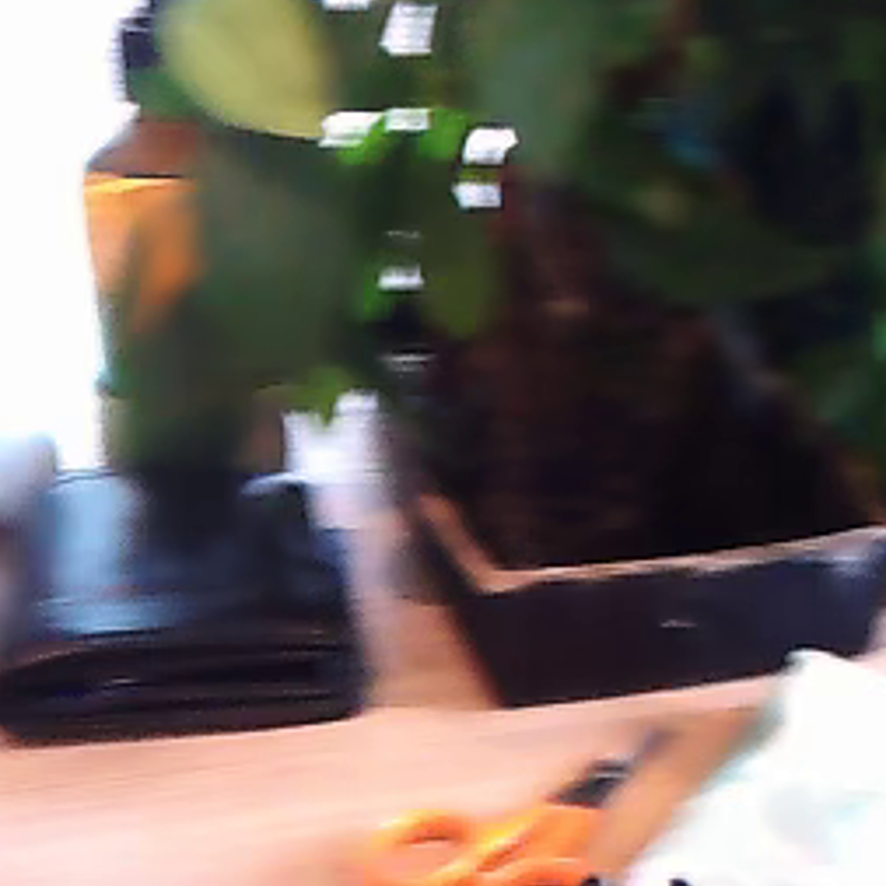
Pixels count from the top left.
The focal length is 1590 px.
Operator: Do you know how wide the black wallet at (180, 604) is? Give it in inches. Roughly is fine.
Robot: about 3 inches
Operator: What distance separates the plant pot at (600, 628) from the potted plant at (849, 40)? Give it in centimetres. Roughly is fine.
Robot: about 16 centimetres
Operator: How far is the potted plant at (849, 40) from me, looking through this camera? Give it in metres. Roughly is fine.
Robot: about 0.37 metres
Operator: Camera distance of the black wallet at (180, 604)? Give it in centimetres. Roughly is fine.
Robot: about 42 centimetres
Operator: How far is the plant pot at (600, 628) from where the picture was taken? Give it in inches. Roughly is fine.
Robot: about 16 inches
